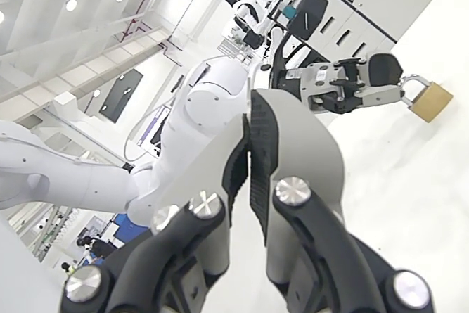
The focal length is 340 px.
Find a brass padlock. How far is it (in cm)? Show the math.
Position in the image: (429, 102)
Endpoints: (410, 110), (432, 82)
Apparent size = √((432 − 410)² + (110 − 82)²) = 36 px
Real size ≈ 4.0 cm
Depth = focal length × real size ÷ apparent size = 340 × 4.0 ÷ 36 = 37.8 cm
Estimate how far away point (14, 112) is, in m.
4.389
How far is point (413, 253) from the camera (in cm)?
31.9
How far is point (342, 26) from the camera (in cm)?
194.7
